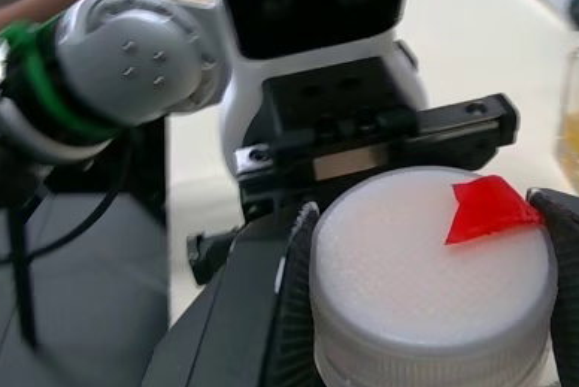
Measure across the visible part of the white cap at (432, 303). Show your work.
Physical size ≈ 3.4 cm
Endpoints: (311, 292), (549, 315)
Apparent size = √((549 - 311)² + (315 - 292)²) = 239 px
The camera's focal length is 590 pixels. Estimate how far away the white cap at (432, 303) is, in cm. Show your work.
Depth = focal length × physical size / apparent size = 590 × 3.4 / 239 = 8.4 cm
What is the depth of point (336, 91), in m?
0.15
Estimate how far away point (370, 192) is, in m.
0.10
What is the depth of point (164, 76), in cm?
23.6
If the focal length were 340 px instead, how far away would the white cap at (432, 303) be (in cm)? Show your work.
Depth = focal length × physical size / apparent size = 340 × 3.4 / 239 = 4.8 cm
